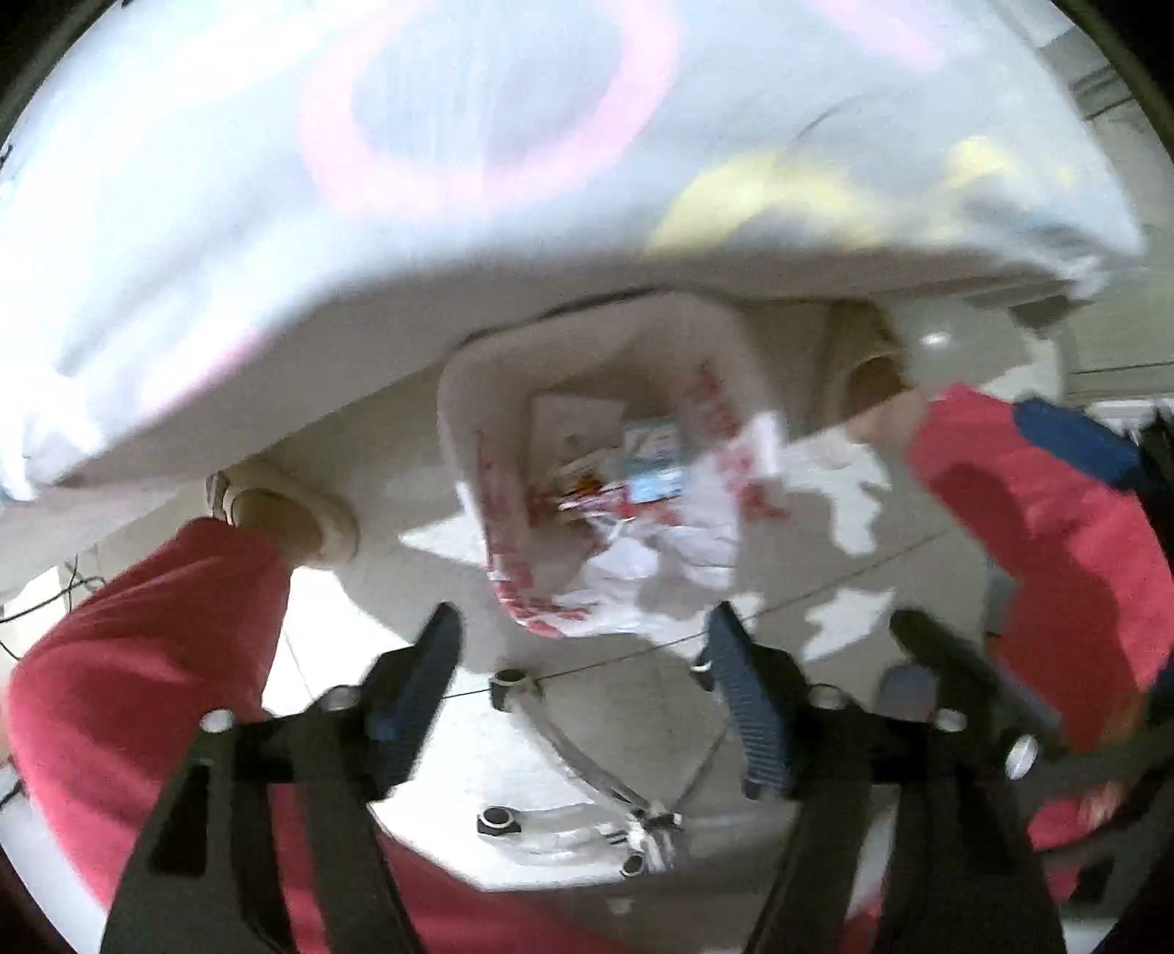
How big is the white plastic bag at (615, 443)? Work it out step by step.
True span ≈ 21.6 cm
Endpoints: (572, 313), (670, 605)
Span in the image = √((670 − 572)² + (605 − 313)²) = 308 px
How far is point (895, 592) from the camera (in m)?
0.569
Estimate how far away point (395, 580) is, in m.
0.514
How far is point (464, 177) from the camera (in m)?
0.084
